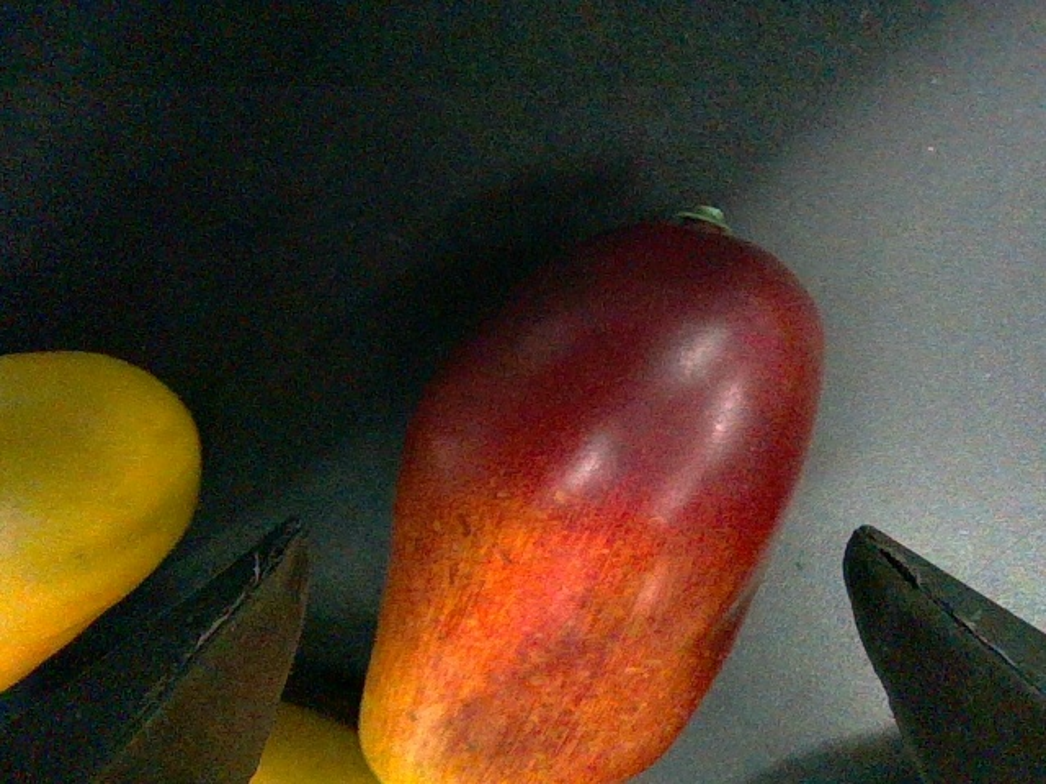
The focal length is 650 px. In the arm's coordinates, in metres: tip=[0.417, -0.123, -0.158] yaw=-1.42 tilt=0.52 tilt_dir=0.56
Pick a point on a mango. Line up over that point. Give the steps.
Mango: at (605, 492)
Going straight down, the gripper lands at: (574, 545)
Offset right in the picture ~ 0.006 m
Offset up in the picture ~ 0.010 m
Picture right, in the arm's axes = (cos(yaw), sin(yaw)) = (cos(-1.42), sin(-1.42)) = (0.150, -0.989)
Picture up, in the arm's axes = (-sin(yaw), cos(yaw)) = (0.989, 0.150)
Move = offset right * picture right + offset up * picture up = 0.006 * (0.150, -0.989) + 0.010 * (0.989, 0.150) = (0.011, -0.004) m
New position = tip + move = (0.417, -0.123) + (0.011, -0.004) = (0.428, -0.127) m
Length of the move = sqrt(0.011**2 + (-0.004)**2) = 0.012 m
Lined up already (within 0.02 m)? 0.012 < 0.02, so yes
